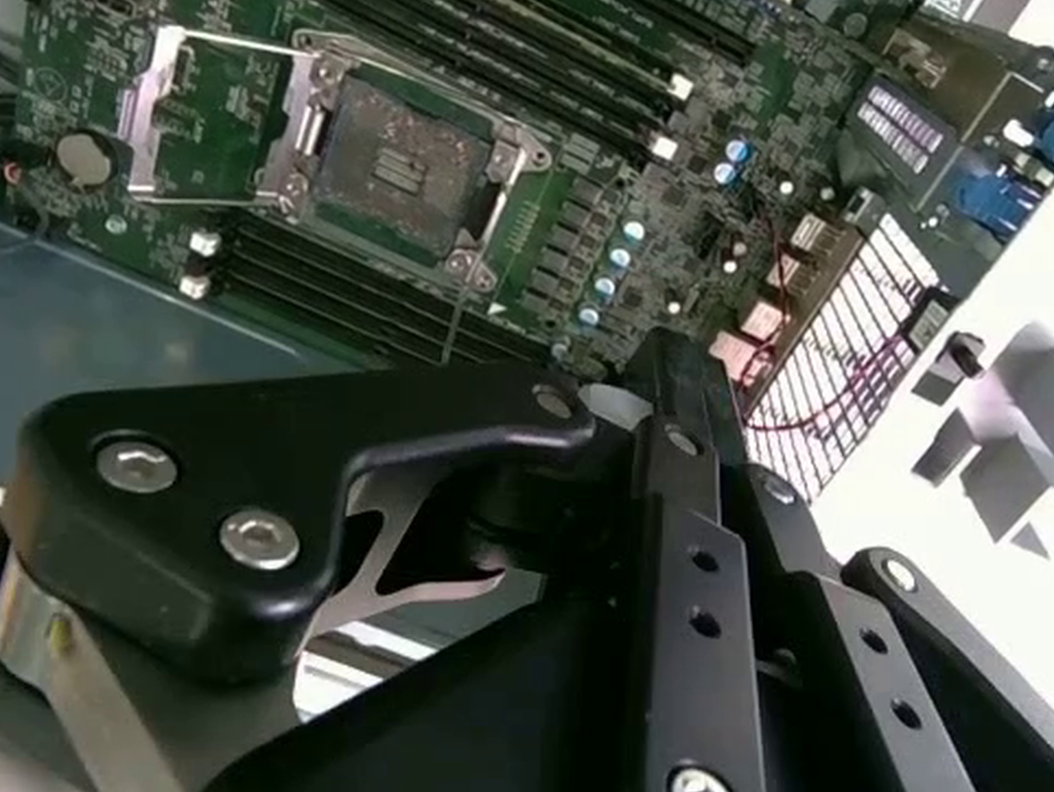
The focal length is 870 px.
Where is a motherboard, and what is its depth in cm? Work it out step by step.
Position in the image: (394, 141)
Edge pixels: (12, 149), (836, 149)
Span in the image = 836 − 12 = 824 px
Physical span ≈ 32.2 cm
Distance from the camera = focal length × physical span / span in the image = 870 × 32.2 / 824 = 34.0 cm
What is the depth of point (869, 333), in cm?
26.3
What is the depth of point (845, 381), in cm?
26.1
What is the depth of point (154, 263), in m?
0.36
